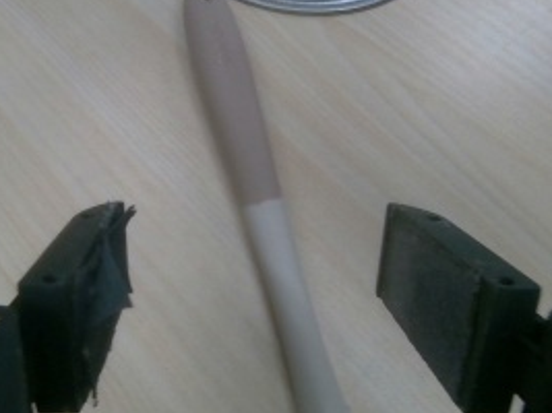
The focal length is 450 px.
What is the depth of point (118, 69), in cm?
20.5
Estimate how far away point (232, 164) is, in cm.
18.6
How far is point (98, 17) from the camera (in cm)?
21.8
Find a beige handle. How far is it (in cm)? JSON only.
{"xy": [224, 73], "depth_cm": 20.2}
